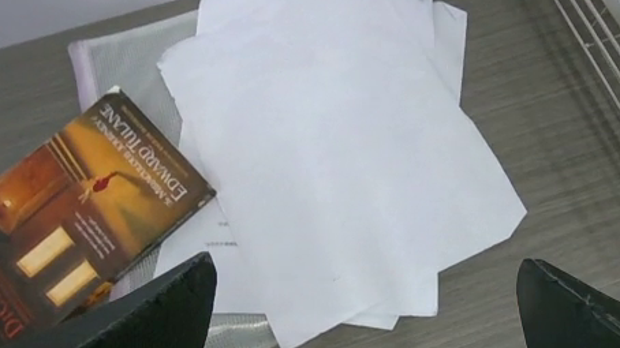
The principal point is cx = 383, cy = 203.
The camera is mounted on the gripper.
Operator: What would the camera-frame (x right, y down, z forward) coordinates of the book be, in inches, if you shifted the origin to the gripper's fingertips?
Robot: (-9.9, 0.4, 9.9)
